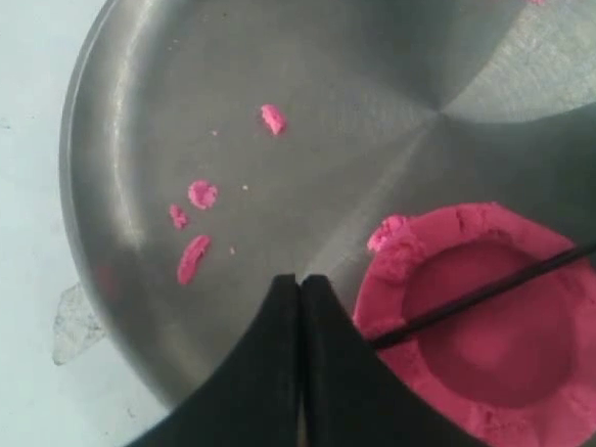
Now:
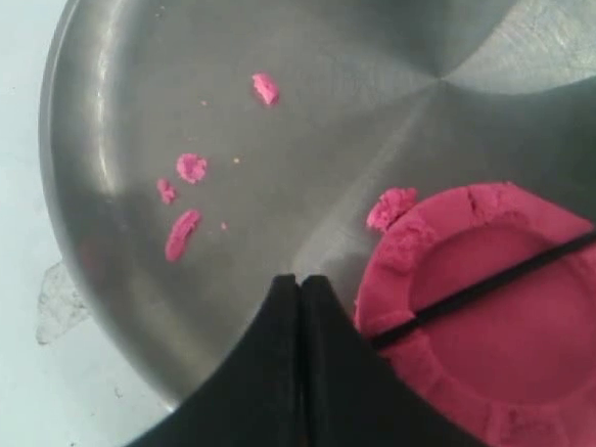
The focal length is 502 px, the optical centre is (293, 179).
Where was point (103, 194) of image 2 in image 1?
[119, 221]
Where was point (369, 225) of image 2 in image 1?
[369, 248]
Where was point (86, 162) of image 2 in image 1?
[102, 189]
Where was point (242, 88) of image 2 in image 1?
[251, 118]
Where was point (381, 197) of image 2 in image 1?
[383, 223]
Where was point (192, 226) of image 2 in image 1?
[202, 251]
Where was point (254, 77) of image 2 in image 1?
[262, 108]
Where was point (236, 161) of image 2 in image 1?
[245, 188]
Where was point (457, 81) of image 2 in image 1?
[455, 113]
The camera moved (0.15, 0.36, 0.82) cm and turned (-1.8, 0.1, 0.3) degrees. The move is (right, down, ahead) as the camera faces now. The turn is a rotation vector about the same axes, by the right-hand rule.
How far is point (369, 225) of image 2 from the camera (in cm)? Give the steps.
Same point in image 1: (369, 248)
Lens distortion: small
Corrected for the turn = (369, 248) rotated by (1.8, -0.1, -0.3) degrees = (368, 232)
Parallax in y = 232 − 225 = 7 px, too small to triangulate
Estimated depth ≈ 15.1 cm
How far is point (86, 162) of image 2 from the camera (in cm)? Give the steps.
Same point in image 1: (102, 189)
Lens distortion: small
Corrected for the turn = (102, 189) rotated by (1.8, -0.1, -0.3) degrees = (101, 174)
Parallax in x = 101 − 86 = 15 px
Pixels from centre = 101 − 293 = -192 px
Depth = (focal length × move right − pixels from centre × move ahead) / parallax = (502 × 0.15 − (-192) × 0.82) / 15 = (75.3 − (-157.44)) / 15 = 232.74 / 15 = 15.5 cm
